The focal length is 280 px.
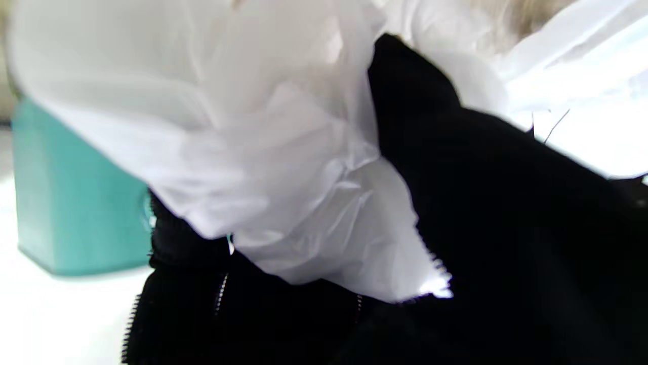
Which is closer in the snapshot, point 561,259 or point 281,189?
point 561,259

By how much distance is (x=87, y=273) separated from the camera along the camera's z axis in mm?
173

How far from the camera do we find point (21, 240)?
0.261 metres

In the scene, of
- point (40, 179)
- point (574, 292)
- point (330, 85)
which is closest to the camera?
point (574, 292)

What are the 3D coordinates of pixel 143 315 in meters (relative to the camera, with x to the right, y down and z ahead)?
(-0.055, 0.043, 0.088)

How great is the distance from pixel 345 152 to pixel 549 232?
0.173 feet

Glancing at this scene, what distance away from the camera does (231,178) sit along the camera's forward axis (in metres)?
0.085

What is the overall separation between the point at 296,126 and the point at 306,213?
0.028 m

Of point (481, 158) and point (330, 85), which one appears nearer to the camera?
point (481, 158)

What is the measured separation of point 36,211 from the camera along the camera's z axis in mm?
211

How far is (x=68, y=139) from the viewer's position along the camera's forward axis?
0.582ft

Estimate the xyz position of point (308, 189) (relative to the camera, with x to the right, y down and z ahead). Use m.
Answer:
(-0.002, 0.003, 0.088)

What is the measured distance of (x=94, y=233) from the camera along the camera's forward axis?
174 millimetres

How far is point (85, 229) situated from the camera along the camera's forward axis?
0.572 feet

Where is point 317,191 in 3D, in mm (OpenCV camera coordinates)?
(1, 3, 89)

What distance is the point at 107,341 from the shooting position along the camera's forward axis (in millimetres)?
476

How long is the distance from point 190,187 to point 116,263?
0.443ft

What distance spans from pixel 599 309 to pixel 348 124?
0.067m

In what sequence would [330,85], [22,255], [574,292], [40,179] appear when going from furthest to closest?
[22,255], [40,179], [330,85], [574,292]

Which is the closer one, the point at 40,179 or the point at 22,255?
the point at 40,179

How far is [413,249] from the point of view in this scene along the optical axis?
0.294 ft

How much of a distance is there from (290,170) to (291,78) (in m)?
0.028

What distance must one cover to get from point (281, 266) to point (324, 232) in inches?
0.70
